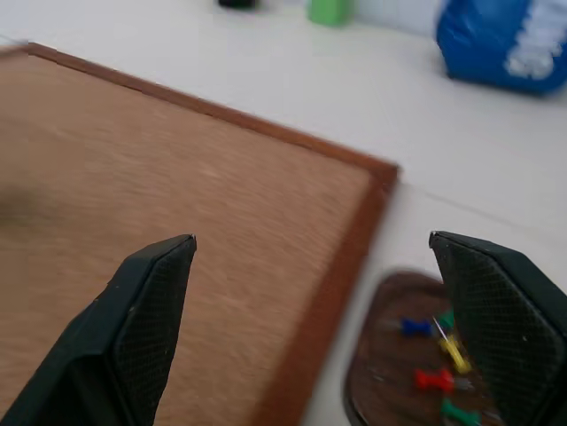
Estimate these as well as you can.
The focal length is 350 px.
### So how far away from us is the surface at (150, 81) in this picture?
0.308 metres.

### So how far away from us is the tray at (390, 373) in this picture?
0.148 metres.

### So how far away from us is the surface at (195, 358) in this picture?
0.142 metres.

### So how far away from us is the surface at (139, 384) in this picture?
0.065 metres.

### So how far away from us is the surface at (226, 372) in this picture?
0.140 metres.

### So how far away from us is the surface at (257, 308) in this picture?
0.162 metres.

